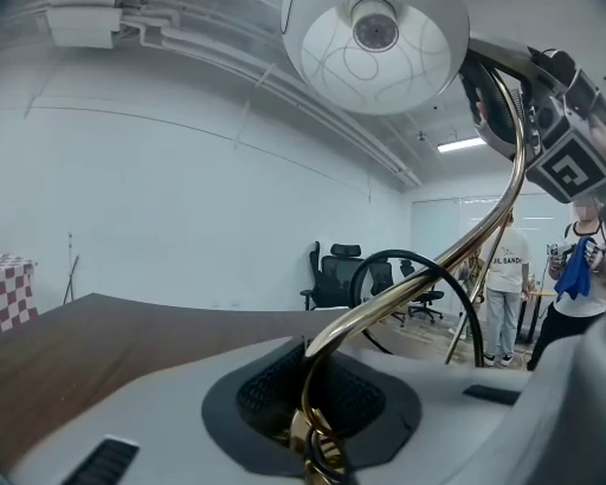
Question: Please compare the spot at [311, 90] and the spot at [389, 271] and say which is nearer to the camera.
Answer: The spot at [311, 90] is closest.

Question: What's the 3D distance the spot at [309, 182] to the spot at [311, 90], in feet? Roughly is fine.
Answer: My estimate is 3 feet.

Question: Need to know how much deeper the spot at [375, 124] is than the spot at [335, 124]. (Unit: feet) Roughly is fine.
Answer: Looks like 3 feet.

